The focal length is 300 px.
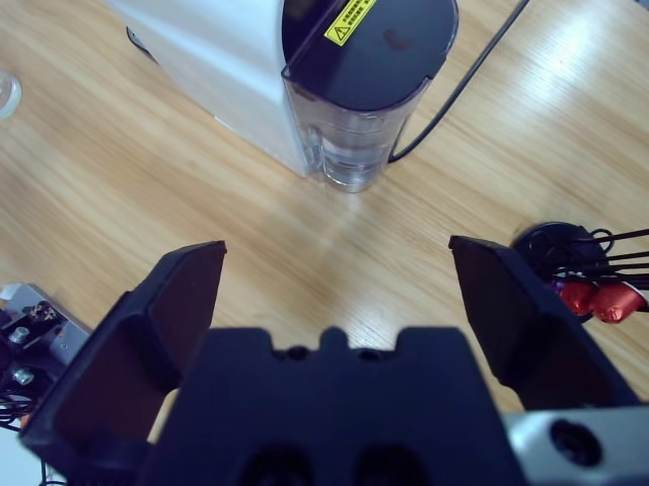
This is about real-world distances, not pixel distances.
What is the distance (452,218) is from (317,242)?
14.8cm

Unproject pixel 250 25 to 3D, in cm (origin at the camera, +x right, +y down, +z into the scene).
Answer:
(-4.0, -11.3, 14.5)

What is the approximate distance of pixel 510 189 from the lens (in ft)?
1.07

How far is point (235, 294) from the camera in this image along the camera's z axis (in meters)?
0.32

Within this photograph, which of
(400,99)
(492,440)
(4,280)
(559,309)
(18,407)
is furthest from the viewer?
(4,280)

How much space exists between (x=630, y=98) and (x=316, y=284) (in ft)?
1.37

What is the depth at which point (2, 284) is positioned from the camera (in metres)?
0.33

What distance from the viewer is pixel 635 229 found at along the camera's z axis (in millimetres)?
322

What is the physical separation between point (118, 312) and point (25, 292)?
37.2 cm

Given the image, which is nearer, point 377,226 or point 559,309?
point 559,309

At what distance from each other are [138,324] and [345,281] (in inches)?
10.15

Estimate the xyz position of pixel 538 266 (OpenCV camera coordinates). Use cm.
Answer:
(21.1, 0.9, 30.8)

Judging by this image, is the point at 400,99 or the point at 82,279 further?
the point at 82,279

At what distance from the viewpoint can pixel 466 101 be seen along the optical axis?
33.3 centimetres

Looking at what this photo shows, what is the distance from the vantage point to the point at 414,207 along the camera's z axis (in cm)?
32.7

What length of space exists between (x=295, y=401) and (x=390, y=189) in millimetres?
307

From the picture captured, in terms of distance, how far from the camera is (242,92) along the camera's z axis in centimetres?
21.1

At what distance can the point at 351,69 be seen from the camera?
0.17 m

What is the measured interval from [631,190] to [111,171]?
1.899ft

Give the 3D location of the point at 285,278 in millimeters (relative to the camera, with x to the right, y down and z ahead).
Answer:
(-51, 23, 324)

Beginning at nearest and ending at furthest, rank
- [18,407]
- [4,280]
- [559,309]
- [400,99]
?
1. [559,309]
2. [400,99]
3. [18,407]
4. [4,280]

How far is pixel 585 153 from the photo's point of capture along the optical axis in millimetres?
328

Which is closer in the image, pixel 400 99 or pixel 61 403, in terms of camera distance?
pixel 61 403
